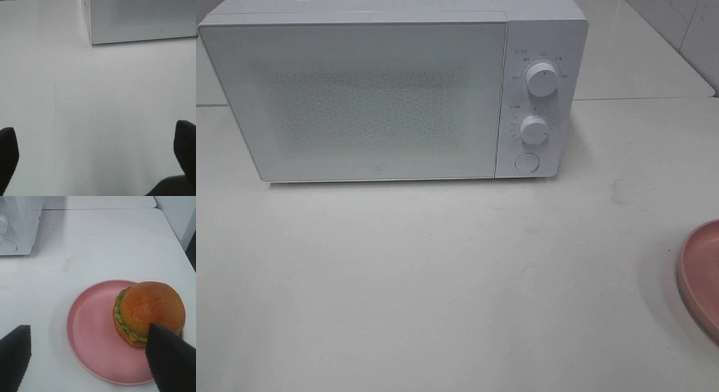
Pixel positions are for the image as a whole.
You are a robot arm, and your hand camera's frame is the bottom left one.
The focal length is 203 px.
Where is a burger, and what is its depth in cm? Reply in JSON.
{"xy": [148, 306], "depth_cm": 31.1}
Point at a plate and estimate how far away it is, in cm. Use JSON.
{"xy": [93, 339], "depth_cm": 37.6}
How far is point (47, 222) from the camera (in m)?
0.63
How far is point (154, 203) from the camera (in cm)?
70.6
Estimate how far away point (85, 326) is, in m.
0.39
